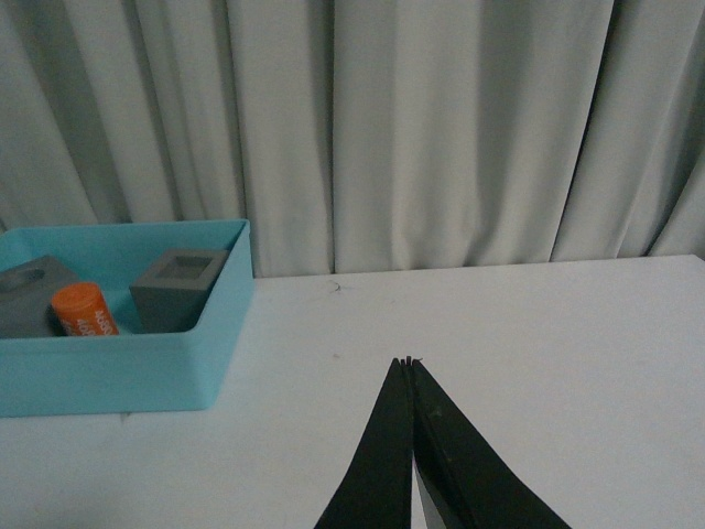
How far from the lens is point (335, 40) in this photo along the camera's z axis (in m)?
0.460

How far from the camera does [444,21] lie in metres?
0.460

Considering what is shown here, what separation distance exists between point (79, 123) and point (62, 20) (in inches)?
4.33

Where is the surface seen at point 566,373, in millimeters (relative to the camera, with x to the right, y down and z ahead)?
(226, 109, 462)

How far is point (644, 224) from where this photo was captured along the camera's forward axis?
0.626 metres

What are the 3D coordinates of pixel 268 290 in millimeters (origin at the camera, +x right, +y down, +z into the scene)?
(-117, 28, 608)

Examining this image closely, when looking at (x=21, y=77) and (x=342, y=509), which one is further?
(x=21, y=77)

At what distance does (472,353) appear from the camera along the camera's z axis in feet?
1.616

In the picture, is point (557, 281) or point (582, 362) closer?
point (582, 362)

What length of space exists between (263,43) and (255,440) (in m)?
0.396

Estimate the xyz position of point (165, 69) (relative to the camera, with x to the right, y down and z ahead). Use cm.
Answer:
(-20.4, -21.7, 47.3)

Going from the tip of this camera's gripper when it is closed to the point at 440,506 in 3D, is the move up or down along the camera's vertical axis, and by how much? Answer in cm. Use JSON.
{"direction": "down", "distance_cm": 1.7}

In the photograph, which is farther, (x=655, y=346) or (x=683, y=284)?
(x=683, y=284)

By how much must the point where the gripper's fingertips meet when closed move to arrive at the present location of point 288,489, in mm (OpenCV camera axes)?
(-61, 158, 257)

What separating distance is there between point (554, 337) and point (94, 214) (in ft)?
1.989

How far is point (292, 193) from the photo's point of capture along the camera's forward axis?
56.1 cm

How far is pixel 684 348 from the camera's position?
1.595ft

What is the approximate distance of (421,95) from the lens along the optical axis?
0.498 m

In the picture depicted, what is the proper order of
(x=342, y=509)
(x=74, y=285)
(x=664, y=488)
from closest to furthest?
(x=342, y=509) → (x=664, y=488) → (x=74, y=285)

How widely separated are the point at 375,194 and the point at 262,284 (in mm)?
205

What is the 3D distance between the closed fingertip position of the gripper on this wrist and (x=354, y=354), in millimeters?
402

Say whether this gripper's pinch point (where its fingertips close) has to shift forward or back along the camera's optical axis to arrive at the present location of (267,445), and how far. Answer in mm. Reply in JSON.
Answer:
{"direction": "forward", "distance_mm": 295}

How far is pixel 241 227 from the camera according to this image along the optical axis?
0.562m

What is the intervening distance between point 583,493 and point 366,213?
0.380 meters

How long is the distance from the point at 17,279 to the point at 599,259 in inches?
30.17

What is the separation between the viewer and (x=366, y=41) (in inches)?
17.79

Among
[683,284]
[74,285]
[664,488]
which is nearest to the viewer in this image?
[664,488]
